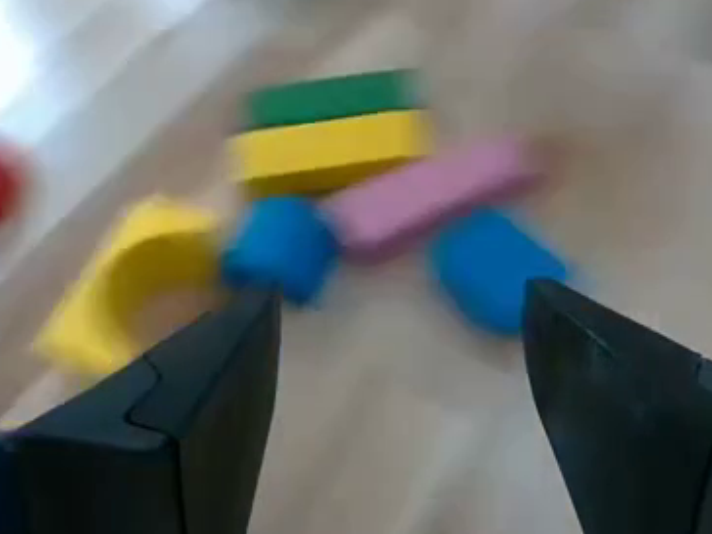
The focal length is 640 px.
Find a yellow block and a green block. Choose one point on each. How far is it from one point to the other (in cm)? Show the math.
Yellow block: pixel (310, 157), depth: about 25.3 cm
Green block: pixel (343, 96), depth: about 27.4 cm
Offset in the image plane: about 3.0 cm
Depth offset = 27.4 - 25.3 = 2.1 cm
Distance = sqrt(offset in the image plane^2 + depth offset^2) = sqrt(3.0^2 + 2.1^2) = 3.7 cm
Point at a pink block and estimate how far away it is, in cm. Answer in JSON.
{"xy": [396, 206], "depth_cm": 23.9}
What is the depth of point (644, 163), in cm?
26.5
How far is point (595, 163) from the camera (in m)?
0.27
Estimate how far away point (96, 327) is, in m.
0.20
